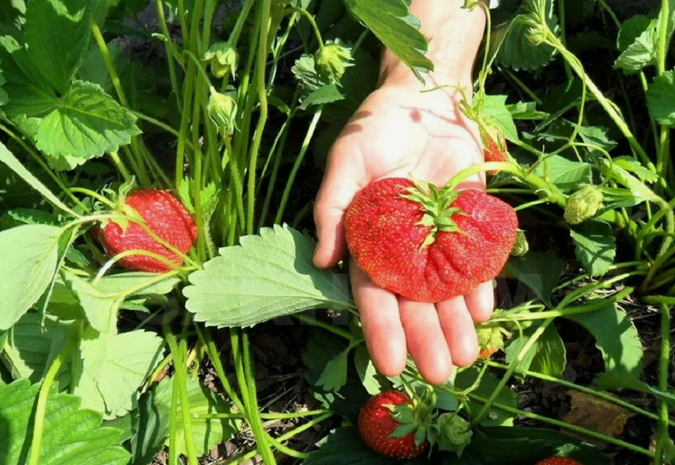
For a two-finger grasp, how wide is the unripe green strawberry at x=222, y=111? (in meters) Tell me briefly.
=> Probably around 0.015 m.
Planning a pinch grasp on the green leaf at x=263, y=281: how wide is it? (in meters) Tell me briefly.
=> Just about 0.054 m.
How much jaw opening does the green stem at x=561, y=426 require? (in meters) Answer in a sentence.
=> I'd say 0.003 m.
